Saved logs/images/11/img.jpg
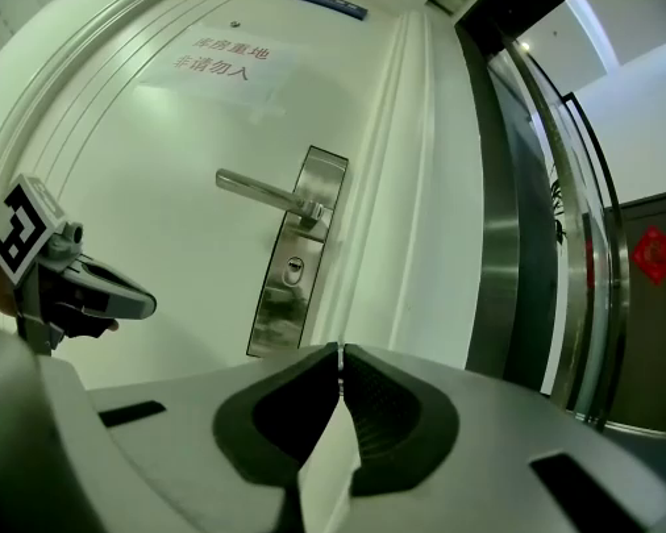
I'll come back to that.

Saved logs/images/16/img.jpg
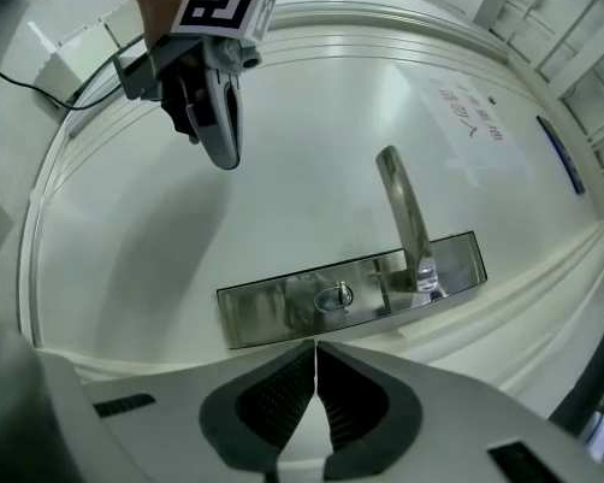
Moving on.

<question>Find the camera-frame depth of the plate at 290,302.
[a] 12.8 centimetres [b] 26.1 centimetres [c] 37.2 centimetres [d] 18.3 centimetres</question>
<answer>d</answer>
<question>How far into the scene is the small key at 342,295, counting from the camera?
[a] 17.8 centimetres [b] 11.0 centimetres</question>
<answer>a</answer>
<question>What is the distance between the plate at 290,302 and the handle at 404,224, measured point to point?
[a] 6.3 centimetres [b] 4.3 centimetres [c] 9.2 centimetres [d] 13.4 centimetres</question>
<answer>d</answer>
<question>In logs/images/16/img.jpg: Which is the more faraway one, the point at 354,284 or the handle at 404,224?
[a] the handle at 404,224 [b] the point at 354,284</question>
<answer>b</answer>
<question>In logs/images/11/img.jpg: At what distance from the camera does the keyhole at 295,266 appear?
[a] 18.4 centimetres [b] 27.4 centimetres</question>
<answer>b</answer>
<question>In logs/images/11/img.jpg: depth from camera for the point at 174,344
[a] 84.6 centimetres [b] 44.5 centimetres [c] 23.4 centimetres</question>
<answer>c</answer>
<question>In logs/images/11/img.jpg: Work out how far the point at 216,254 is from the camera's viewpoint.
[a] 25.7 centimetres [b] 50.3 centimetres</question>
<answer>a</answer>
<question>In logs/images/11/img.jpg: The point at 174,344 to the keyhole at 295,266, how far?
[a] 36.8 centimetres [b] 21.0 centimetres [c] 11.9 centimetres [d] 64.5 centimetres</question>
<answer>b</answer>
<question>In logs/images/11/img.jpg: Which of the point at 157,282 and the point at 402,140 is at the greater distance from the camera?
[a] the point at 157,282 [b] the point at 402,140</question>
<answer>b</answer>
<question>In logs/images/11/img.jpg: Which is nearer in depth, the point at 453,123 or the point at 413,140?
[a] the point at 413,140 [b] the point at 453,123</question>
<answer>a</answer>
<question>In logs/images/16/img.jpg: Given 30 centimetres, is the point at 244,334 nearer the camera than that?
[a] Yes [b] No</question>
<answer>a</answer>
